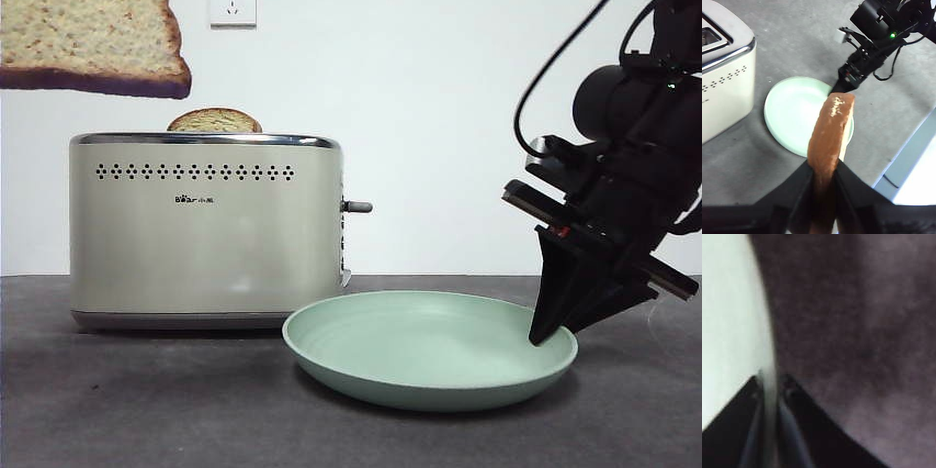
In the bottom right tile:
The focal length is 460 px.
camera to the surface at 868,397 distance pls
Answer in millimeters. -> 137
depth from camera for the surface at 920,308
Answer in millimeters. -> 129
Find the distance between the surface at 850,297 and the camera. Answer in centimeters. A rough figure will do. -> 13
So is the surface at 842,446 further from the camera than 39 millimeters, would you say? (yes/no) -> yes
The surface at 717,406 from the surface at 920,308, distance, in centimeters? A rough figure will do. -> 7
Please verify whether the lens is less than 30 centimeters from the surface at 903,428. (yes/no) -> yes
